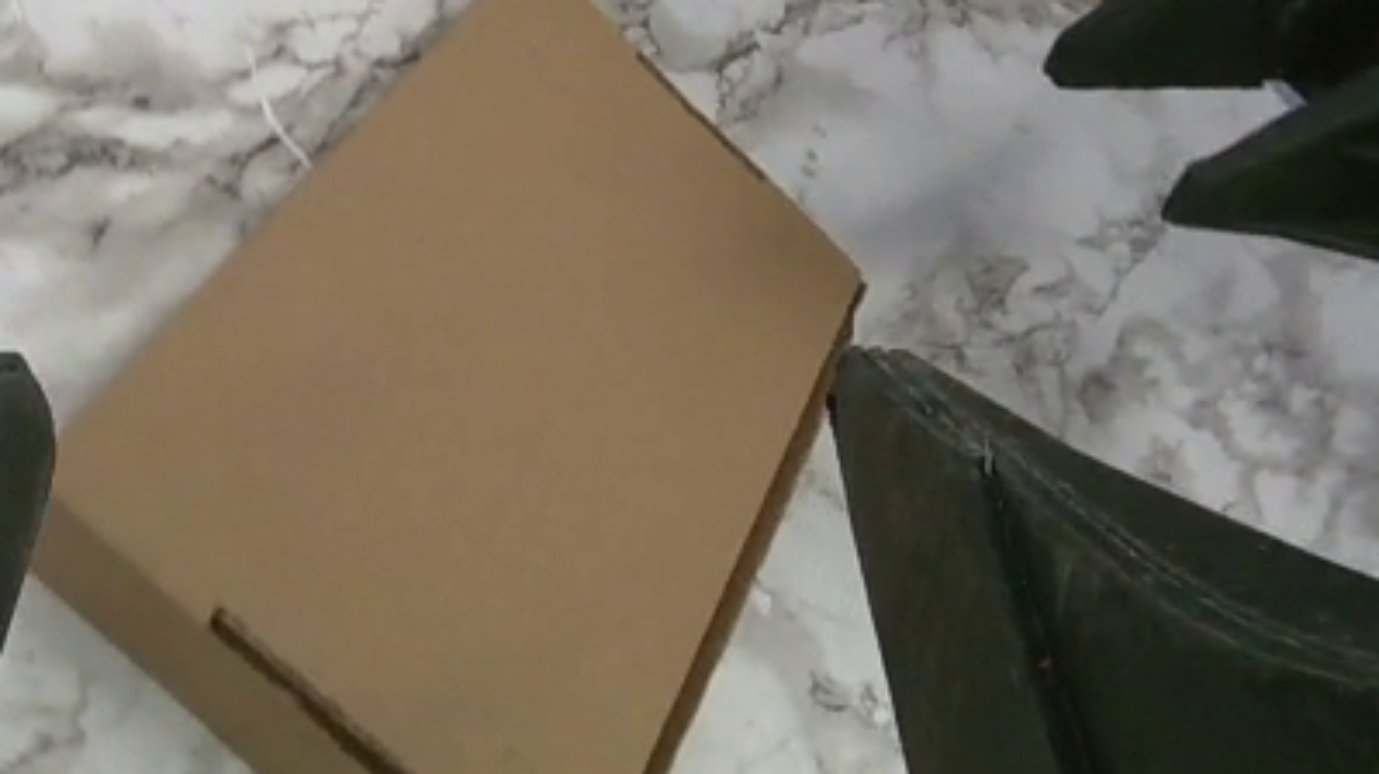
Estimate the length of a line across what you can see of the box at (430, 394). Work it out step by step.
Actual span ≈ 13.4 cm
Opposite edges: (257, 234), (714, 656)
Span in the image = √((714 − 257)² + (656 − 234)²) = 622 px
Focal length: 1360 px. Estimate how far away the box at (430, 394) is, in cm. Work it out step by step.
Distance = focal length × actual span / span in the image = 1360 × 13.4 / 622 = 29.3 cm
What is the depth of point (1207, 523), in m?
0.095
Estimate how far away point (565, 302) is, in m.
0.316
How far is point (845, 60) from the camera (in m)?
0.481
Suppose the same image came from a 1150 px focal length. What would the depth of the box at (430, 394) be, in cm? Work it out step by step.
Distance = focal length × actual span / span in the image = 1150 × 13.4 / 622 = 24.8 cm
